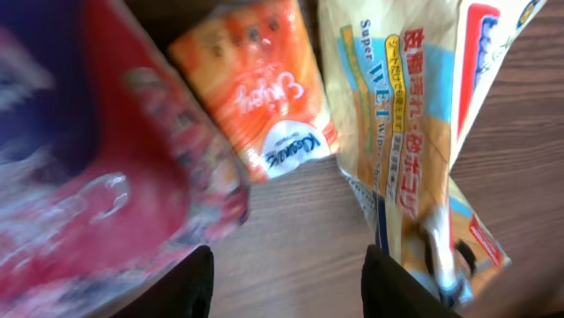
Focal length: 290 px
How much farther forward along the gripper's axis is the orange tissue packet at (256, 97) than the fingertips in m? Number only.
0.048
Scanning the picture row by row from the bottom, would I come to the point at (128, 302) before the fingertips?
yes
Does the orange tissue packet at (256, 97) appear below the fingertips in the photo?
no
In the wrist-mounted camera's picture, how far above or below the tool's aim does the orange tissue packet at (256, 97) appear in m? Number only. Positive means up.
0.043
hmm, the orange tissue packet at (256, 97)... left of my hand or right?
left
